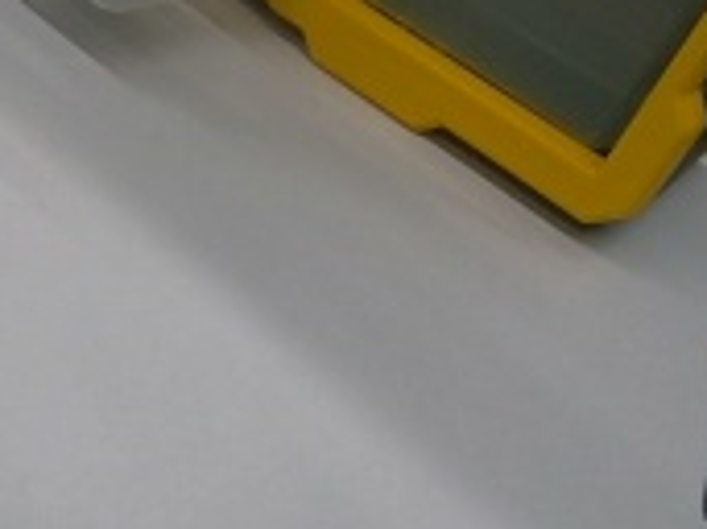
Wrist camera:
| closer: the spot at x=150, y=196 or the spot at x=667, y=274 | spot at x=150, y=196 |
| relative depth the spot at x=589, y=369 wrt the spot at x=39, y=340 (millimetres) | 73 |
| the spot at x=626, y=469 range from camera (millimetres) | 225 |
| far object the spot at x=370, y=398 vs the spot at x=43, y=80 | spot at x=43, y=80 |
